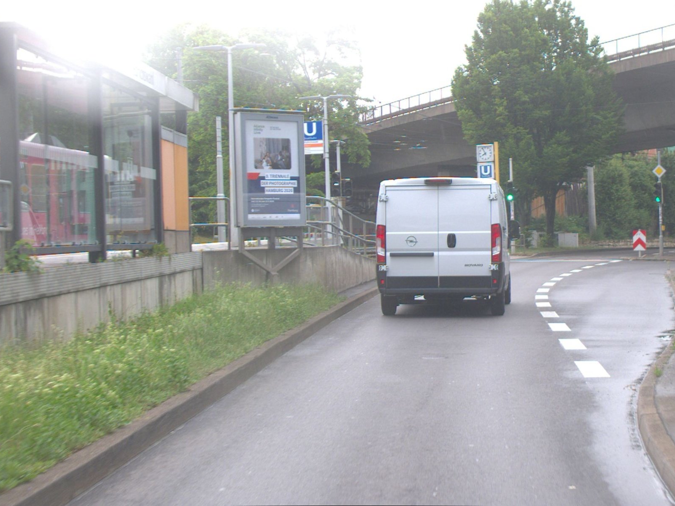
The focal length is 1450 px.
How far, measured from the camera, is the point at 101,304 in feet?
55.2

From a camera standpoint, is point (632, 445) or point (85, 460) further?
point (632, 445)

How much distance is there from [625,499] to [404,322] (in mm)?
13871

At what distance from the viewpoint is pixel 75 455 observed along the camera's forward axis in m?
8.53

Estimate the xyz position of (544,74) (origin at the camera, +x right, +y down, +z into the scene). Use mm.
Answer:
(9057, -7756, 63143)

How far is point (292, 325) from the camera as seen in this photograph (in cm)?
1855

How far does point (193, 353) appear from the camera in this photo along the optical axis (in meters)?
12.8

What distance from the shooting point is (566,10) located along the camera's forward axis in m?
67.1

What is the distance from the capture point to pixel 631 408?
38.4 ft

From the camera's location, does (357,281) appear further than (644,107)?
No

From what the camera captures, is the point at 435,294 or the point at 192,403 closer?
the point at 192,403

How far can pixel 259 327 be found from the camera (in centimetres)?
1677

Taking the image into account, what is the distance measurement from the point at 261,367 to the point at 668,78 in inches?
2479

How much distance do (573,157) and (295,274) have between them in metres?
38.9

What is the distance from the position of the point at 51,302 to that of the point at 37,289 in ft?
1.85

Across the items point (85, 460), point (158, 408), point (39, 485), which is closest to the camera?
point (39, 485)

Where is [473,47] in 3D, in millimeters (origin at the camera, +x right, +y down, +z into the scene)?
(6162, -9249, 65491)

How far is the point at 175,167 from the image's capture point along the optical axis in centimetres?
2179

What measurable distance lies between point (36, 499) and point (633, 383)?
743 centimetres

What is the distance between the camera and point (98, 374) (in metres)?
11.3

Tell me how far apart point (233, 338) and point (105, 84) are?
421cm

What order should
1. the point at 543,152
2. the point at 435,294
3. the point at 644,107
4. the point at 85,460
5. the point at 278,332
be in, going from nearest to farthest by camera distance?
the point at 85,460 → the point at 278,332 → the point at 435,294 → the point at 543,152 → the point at 644,107

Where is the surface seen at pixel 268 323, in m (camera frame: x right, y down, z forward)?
(-0.80, 0.82, 16.98)
